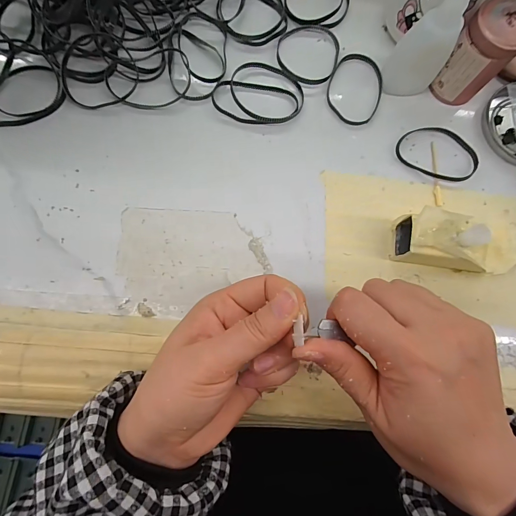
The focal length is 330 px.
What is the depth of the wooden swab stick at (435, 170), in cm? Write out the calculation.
Opposite edges: (431, 142), (439, 207)
Real size ≈ 5.6 cm
Size in pixels = √((439 − 431)² + (207 − 142)²) = 65 px
Distance from the camera = focal length × real size ÷ size in pixels = 330 × 5.6 ÷ 65 = 28.4 cm
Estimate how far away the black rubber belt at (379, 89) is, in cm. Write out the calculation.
Opposite edges: (354, 53), (354, 126)
Real size ≈ 6.5 cm
Size in pixels = 126 − 53 = 73 px
Distance from the camera = focal length × real size ÷ size in pixels = 330 × 6.5 ÷ 73 = 29.4 cm
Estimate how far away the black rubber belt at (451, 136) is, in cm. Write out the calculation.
Opposite edges: (401, 136), (477, 169)
Real size ≈ 7.2 cm
Size in pixels = √((477 − 401)² + (169 − 136)²) = 83 px
Distance from the camera = focal length × real size ÷ size in pixels = 330 × 7.2 ÷ 83 = 28.6 cm
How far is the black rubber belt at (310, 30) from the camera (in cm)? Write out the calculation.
Opposite edges: (276, 55), (339, 55)
Real size ≈ 5.7 cm
Size in pixels = 339 − 276 = 63 px
Distance from the camera = focal length × real size ÷ size in pixels = 330 × 5.7 ÷ 63 = 29.9 cm
